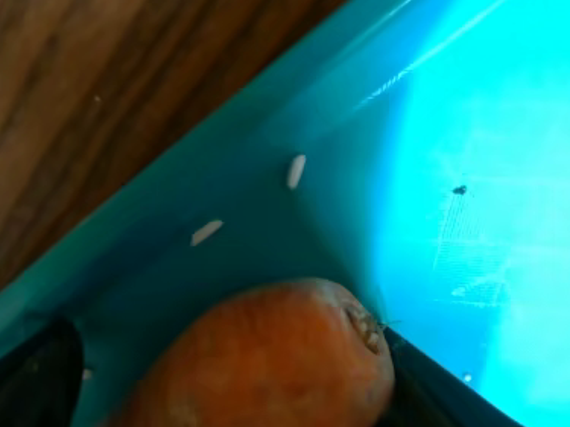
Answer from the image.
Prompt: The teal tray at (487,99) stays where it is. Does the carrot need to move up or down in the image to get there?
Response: up

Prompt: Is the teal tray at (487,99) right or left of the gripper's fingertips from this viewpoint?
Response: right

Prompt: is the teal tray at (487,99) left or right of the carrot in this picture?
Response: right

